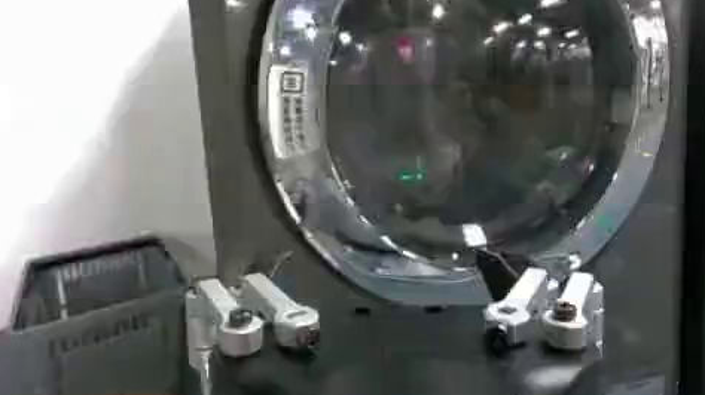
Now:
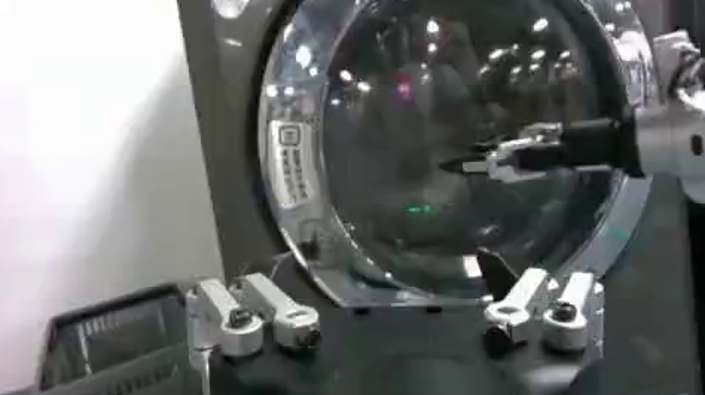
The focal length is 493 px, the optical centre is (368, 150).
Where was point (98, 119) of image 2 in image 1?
[89, 63]
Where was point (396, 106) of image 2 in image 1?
[397, 69]
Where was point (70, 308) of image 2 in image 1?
[49, 252]
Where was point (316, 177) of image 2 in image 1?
[315, 131]
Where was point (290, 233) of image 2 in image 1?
[286, 189]
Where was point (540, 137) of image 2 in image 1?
moved
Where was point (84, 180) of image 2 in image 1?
[70, 124]
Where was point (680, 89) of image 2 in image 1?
moved
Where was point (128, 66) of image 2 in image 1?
[123, 10]
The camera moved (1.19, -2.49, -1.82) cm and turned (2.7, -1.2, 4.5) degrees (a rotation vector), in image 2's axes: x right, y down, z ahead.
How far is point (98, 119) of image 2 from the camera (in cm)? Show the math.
Match in image 1: (89, 63)
Lens distortion: small
With the camera's turn undone = (89, 63) rotated by (-2.7, 1.2, -4.5) degrees = (99, 109)
Disparity in y = 109 − 119 = -10 px
Pixels from centre = 109 − 150 = -41 px
Depth = (focal length × move down − pixels from centre × move ahead) ÷ disparity = (493 × (-2.49) − (-41) × (-1.82)) ÷ (-10) = (-1227.57 − 74.62) ÷ (-10) = -1302.19 ÷ (-10) = 130.2 cm
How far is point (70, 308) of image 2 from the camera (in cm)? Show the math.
Match in image 1: (49, 252)
Lens distortion: small
With the camera's turn undone = (49, 252) rotated by (-2.7, 1.2, -4.5) degrees = (70, 299)
Disparity in y = 299 − 308 = -9 px, too small to triangulate
Estimated depth ≈ 126.8 cm
